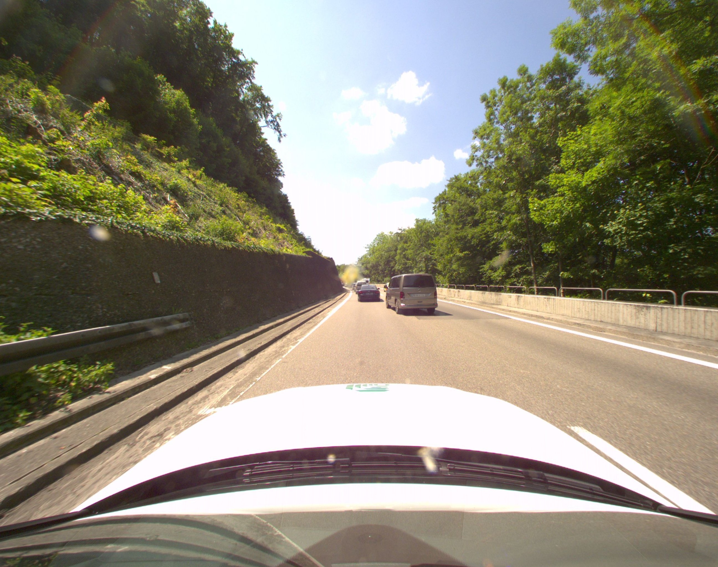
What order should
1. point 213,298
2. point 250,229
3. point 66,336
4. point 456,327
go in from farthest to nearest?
point 250,229, point 456,327, point 213,298, point 66,336

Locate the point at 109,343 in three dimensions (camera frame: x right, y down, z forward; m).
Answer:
(-3.62, 0.86, 3.83)

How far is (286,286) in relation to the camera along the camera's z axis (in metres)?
13.7

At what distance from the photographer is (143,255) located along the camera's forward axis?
514cm

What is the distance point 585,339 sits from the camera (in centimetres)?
697

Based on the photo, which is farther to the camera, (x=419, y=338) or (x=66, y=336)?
(x=419, y=338)

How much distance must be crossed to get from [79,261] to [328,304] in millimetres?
14445

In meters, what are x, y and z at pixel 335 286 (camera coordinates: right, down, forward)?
(-3.89, 0.60, 36.81)

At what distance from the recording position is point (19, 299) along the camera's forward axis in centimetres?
364

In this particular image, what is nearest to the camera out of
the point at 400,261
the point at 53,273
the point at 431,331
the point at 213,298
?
the point at 53,273

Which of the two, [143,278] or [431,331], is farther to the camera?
[431,331]

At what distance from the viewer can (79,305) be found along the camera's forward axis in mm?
3901

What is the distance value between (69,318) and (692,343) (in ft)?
37.8

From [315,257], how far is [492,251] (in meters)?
21.0

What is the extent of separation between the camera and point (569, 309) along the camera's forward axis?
10.3 m

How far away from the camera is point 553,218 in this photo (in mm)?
13828

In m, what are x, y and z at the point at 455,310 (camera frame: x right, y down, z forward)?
(4.85, 1.49, 14.31)

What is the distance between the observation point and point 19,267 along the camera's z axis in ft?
12.3

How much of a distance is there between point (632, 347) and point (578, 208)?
388 inches

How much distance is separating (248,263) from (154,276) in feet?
15.9

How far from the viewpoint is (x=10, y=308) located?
3.59 m

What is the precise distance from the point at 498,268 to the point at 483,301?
36.8 feet

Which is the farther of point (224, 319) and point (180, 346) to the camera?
point (224, 319)
